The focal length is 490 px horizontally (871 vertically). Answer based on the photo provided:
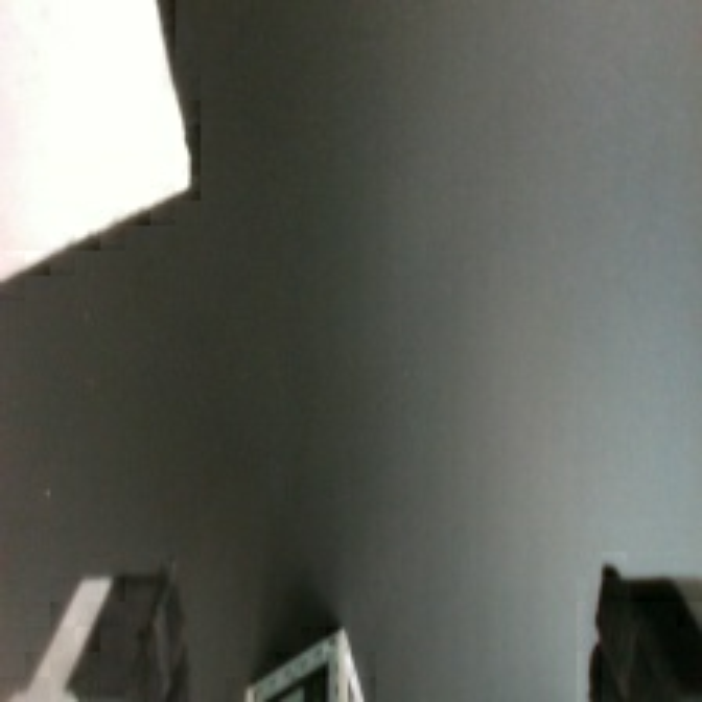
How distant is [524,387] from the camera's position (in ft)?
0.433

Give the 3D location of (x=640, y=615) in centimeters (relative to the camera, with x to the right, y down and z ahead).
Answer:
(4.1, 2.2, 7.2)

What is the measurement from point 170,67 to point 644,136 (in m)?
0.112

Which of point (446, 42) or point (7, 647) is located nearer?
point (446, 42)

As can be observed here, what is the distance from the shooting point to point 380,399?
13.1 cm

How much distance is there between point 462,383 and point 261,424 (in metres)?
0.053

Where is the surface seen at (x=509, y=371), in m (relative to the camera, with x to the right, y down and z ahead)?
(0.041, 0.004, 0.131)

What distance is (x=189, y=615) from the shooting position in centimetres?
14.1

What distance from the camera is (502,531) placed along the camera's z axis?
0.140 metres

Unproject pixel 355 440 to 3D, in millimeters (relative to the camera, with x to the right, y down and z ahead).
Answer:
(0, 14, 133)

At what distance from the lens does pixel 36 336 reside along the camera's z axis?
12.4 cm

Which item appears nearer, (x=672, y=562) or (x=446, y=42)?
(x=446, y=42)

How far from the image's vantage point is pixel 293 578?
0.459 feet

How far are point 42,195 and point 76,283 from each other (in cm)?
1.3

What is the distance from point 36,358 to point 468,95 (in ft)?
0.369

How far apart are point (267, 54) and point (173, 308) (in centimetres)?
4.2

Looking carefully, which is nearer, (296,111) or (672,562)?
(296,111)

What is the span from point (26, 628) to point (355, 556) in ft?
0.306

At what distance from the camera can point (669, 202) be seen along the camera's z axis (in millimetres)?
124

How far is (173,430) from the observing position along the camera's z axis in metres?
0.130

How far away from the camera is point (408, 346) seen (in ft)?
0.421
